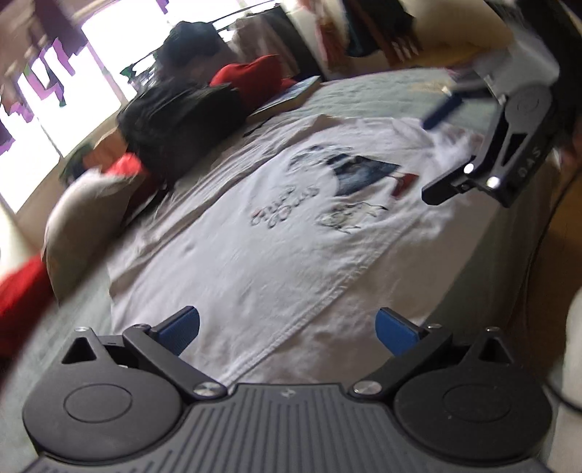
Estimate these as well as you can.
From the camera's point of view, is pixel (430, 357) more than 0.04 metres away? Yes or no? yes
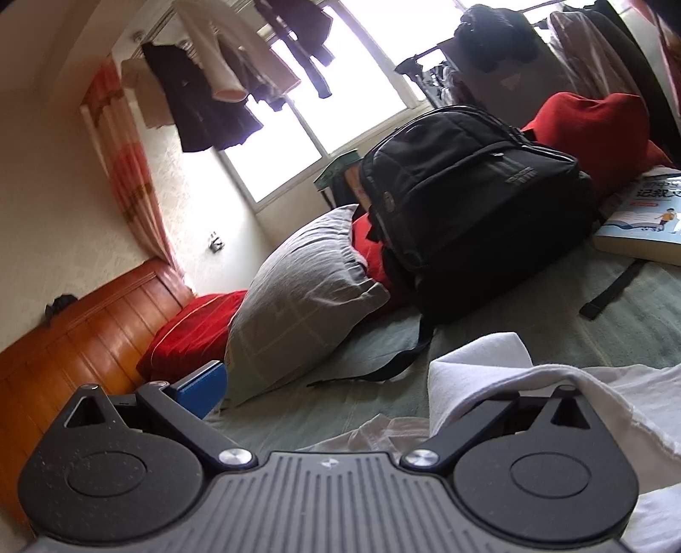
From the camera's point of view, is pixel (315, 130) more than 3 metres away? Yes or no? no
